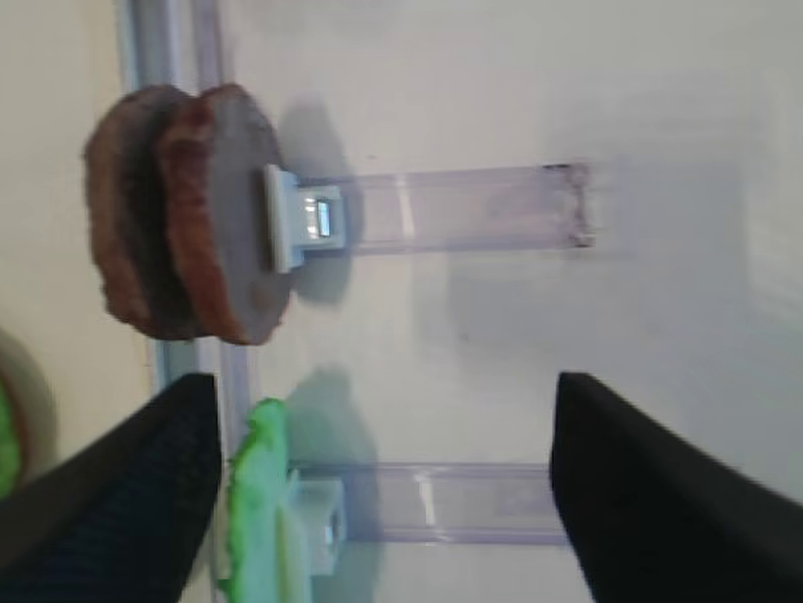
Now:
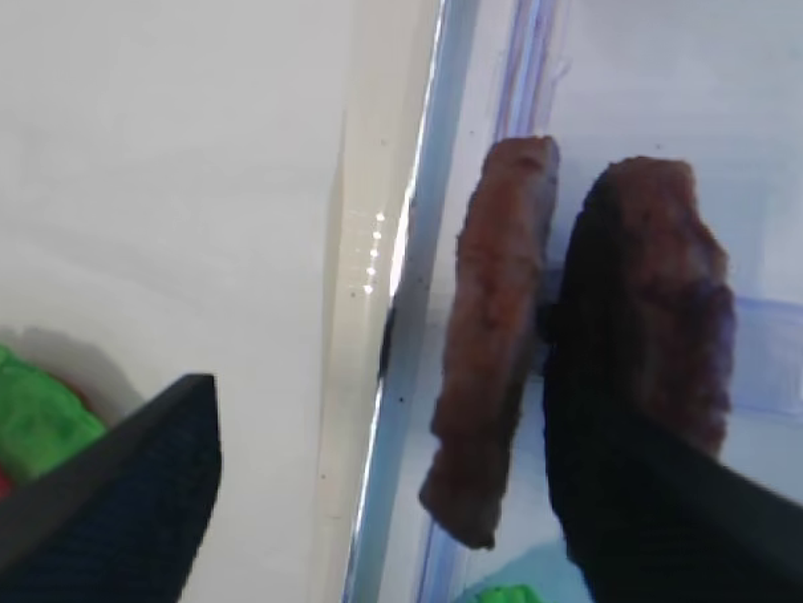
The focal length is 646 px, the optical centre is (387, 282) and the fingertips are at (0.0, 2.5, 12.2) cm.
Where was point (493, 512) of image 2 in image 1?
[143, 303]
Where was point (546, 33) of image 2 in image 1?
[216, 21]
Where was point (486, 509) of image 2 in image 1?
[132, 300]
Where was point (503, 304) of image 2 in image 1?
[101, 176]
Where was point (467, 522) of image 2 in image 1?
[127, 311]
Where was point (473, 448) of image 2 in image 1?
[108, 263]
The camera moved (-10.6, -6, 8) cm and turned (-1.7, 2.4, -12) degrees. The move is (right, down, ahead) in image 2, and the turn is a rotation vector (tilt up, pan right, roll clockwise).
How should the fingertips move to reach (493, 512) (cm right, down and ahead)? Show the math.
Match in image 1: (143, 303)
Lens distortion: small
Corrected for the turn = (143, 303) rotated by (1.7, -2.4, 12) degrees = (115, 229)
Parallax in x = 115 - 493 = -378 px
Pixels from centre = 115 - 387 = -272 px
Depth = (focal length * move right - pixels from centre * move ahead) / parallax = (646 * (-10.6) - (-272) * 8) / (-378) = (-6847.6 - (-2176)) / (-378) = -4671.6 / (-378) = 12.4 cm
Right of the camera = (x - centre x) * depth / focal length = (493 - 387) * 12.4 / 646 = 2.0 cm
Down from the camera = (y - centre y) * depth / focal length = (512 - 282) * 12.4 / 646 = 4.4 cm
From the fingertips = (right, down, depth) - fingertips = (2.0, 4.4, 12.4) - (0.0, 2.5, 12.2) = (2.0, 1.9, 0.2) cm
Between the fingers? maybe
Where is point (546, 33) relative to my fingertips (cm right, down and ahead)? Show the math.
Match in image 1: (216, 21)
Lens distortion: small
Corrected for the turn = (216, 21) rotated by (1.7, -2.4, 12) degrees = (246, -38)
Parallax in x = 246 - 546 = -300 px
Pixels from centre = 246 - 387 = -141 px
Depth = (focal length * move right - pixels from centre * move ahead) / parallax = (646 * (-10.6) - (-141) * 8) / (-300) = (-6847.6 - (-1128)) / (-300) = -5719.6 / (-300) = 19.1 cm
Right of the camera = (x - centre x) * depth / focal length = (546 - 387) * 19.1 / 646 = 4.7 cm
Down from the camera = (y - centre y) * depth / focal length = (33 - 282) * 19.1 / 646 = -7.4 cm
From the fingertips = (right, down, depth) - fingertips = (4.7, -7.4, 19.1) - (0.0, 2.5, 12.2) = (4.7, -9.9, 6.9) cm
Between the fingers? no
